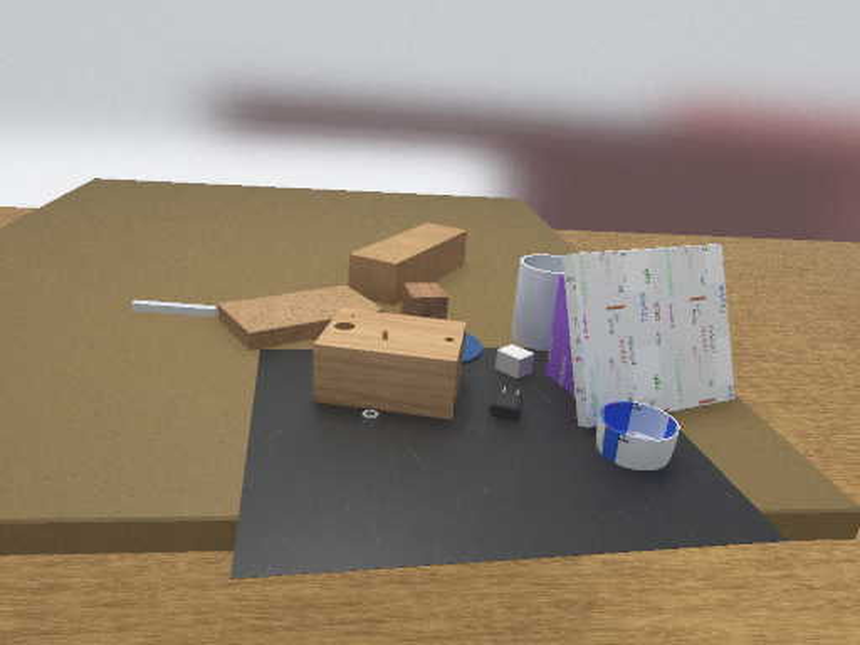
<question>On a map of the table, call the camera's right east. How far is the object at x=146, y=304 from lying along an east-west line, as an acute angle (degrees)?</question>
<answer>2</answer>
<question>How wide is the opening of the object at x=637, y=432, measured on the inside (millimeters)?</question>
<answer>62</answer>
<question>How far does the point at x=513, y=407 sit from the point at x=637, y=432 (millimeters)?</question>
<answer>111</answer>
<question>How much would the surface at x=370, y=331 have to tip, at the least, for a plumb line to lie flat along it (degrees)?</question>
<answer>90</answer>
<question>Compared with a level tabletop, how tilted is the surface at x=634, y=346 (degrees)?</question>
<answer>67</answer>
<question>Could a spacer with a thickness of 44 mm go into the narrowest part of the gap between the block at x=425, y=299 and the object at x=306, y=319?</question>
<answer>No.</answer>
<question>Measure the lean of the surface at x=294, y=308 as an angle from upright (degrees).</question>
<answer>90</answer>
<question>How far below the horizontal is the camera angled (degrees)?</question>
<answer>22</answer>
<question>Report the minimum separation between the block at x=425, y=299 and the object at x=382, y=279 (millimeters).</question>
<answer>26</answer>
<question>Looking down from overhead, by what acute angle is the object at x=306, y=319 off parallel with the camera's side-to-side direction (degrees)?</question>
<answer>35</answer>
